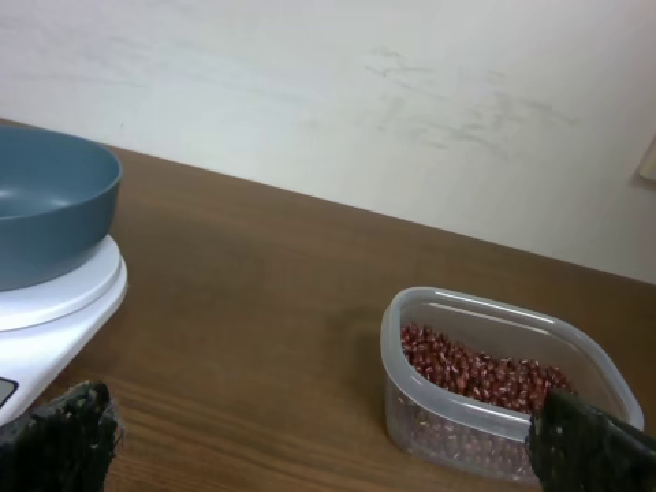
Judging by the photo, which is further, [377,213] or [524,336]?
[377,213]

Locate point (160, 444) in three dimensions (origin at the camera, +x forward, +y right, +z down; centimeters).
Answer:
(26.4, -10.0, 11.9)

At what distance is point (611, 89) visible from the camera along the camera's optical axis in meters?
0.52

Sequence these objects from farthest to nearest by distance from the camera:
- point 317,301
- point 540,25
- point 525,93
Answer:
point 525,93 > point 540,25 > point 317,301

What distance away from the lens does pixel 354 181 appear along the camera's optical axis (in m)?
0.61

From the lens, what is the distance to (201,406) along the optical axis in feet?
0.96

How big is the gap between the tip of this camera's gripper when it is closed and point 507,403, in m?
0.24

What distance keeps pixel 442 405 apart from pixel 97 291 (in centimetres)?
24.6

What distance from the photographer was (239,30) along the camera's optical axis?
0.55m

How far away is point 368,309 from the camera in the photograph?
1.405 feet

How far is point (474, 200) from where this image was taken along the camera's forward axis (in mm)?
605

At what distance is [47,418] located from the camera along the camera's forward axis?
0.243ft

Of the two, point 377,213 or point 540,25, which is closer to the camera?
point 540,25

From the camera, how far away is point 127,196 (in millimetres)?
519

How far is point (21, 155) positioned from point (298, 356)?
0.934 feet

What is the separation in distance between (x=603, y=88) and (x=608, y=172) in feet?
0.36

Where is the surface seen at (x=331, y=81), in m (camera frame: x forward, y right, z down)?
(0.560, 0.004, -0.208)

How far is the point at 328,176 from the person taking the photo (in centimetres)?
61.8

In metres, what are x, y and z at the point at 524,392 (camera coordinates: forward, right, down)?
(0.304, 0.135, 0.101)

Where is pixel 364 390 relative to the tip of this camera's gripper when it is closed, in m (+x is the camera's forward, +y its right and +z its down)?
(0.242, 0.027, 0.075)

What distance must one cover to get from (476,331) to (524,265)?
0.943 feet

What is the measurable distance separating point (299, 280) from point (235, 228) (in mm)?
114

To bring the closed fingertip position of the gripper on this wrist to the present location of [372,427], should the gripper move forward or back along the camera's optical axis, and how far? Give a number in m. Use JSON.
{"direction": "forward", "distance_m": 0.213}

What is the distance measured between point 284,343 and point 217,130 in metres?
0.36

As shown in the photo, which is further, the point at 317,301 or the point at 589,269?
the point at 589,269

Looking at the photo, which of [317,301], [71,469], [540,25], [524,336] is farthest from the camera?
[540,25]

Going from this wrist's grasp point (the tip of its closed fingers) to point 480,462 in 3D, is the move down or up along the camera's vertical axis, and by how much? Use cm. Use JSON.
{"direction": "down", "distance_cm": 10.0}
